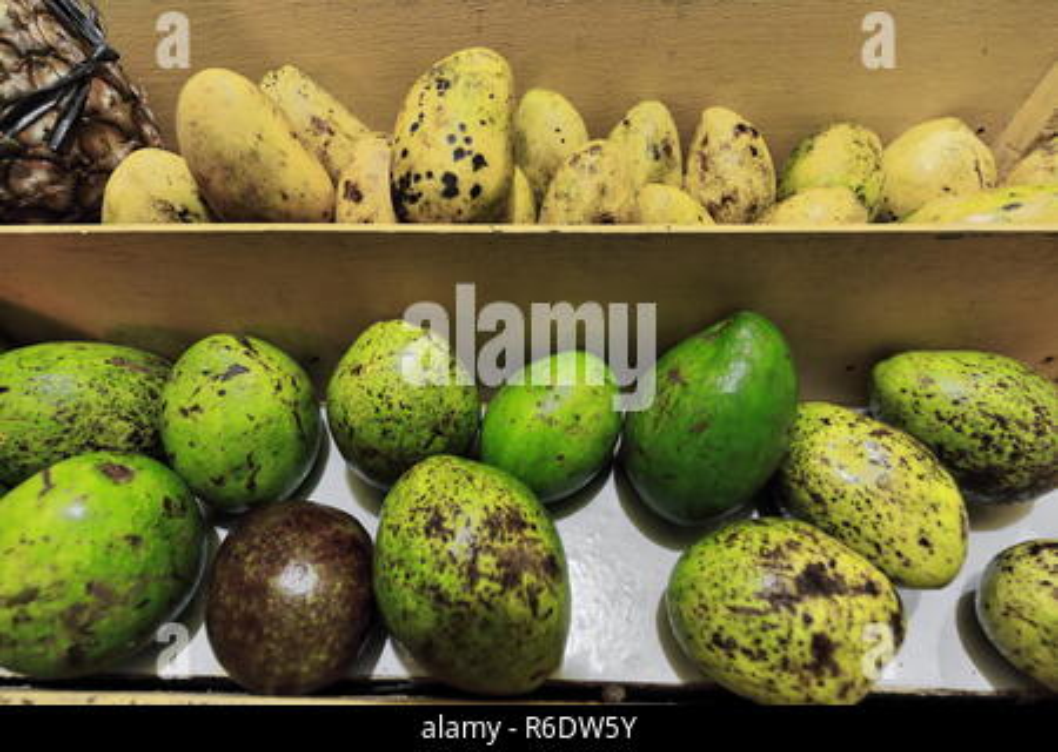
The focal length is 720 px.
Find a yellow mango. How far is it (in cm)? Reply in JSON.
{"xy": [457, 142], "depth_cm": 43.6}
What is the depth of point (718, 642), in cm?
37.3
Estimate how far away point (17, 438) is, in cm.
41.3
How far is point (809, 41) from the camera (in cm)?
57.2
